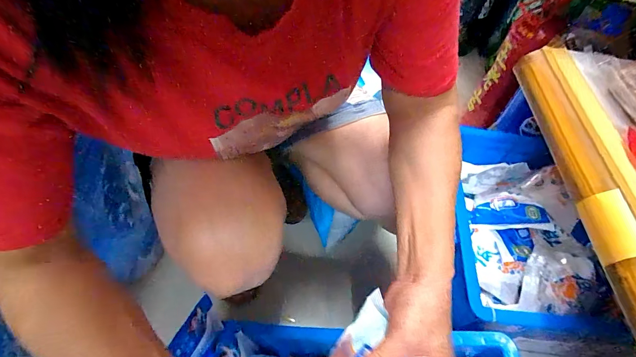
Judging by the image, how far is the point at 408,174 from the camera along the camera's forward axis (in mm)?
349

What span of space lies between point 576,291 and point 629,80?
0.267 metres

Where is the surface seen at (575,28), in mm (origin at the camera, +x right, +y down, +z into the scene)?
(387, -226, 494)

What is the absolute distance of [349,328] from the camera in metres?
0.333

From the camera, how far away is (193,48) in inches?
10.10

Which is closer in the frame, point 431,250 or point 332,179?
point 431,250

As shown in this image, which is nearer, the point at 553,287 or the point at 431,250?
the point at 431,250

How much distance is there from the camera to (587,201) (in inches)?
12.66

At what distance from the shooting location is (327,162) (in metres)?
0.503

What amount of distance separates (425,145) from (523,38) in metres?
0.397

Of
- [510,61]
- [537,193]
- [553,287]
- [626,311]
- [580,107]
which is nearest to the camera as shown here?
[626,311]

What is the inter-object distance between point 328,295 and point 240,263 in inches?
14.87

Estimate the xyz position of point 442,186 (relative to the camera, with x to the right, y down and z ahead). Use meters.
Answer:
(0.125, 0.008, 0.331)

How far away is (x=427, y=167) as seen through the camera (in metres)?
0.339

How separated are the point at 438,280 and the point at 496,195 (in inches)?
12.31

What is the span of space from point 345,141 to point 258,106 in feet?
0.730

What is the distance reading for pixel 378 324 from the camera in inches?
12.67

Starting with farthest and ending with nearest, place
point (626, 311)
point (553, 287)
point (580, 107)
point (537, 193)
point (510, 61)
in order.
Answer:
point (510, 61) > point (537, 193) > point (553, 287) > point (580, 107) > point (626, 311)

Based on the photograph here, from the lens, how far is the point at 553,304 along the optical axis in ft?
1.398

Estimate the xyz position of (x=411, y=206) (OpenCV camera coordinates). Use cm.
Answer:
(9.5, 2.9, 33.4)

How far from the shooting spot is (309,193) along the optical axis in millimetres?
654

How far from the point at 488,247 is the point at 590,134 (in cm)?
21.8

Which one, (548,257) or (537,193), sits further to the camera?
(537,193)
